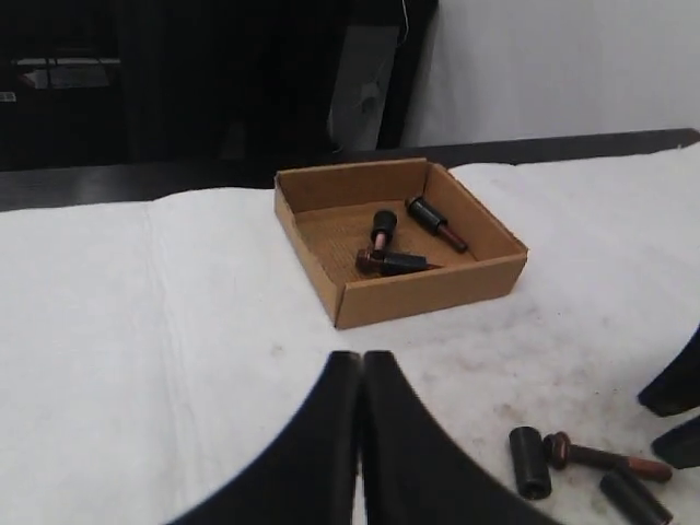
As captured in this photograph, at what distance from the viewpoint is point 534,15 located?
1.076m

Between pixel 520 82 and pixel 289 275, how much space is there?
35.64 inches

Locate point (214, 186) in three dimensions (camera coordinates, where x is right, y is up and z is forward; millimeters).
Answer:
(-126, 49, 500)

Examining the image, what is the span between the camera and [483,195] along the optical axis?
1.844ft

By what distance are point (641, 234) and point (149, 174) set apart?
0.480 meters

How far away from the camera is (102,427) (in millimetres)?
288

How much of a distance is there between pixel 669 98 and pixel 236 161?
664mm

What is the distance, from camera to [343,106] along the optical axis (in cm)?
179.9

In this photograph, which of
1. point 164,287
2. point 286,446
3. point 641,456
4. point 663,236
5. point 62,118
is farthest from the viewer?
point 62,118

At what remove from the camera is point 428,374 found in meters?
0.350

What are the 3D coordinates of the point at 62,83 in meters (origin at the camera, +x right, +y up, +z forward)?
(-0.775, 0.419, 1.467)

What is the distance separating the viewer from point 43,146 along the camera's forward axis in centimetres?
155.6

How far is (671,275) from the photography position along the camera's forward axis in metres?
0.491

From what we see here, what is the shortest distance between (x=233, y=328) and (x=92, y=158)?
1.465 metres

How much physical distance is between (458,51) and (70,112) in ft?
3.508

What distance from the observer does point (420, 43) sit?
1637mm

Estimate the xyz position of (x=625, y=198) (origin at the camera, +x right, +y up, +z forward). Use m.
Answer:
(0.303, 0.045, 0.603)

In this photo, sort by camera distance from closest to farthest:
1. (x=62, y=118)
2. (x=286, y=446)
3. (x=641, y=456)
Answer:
(x=286, y=446) → (x=641, y=456) → (x=62, y=118)

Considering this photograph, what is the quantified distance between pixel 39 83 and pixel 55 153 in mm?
207

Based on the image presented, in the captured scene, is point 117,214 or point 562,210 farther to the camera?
point 562,210

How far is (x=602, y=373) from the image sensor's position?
14.76 inches

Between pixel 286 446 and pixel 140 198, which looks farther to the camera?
pixel 140 198

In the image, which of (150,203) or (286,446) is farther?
(150,203)
